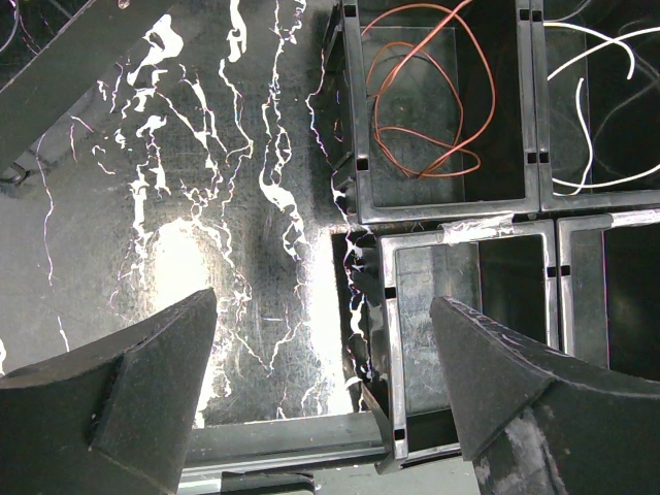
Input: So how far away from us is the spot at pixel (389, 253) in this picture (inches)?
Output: 9.4 in
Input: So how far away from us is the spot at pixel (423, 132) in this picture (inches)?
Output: 12.6 in
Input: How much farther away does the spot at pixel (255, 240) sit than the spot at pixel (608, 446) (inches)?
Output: 9.6 in
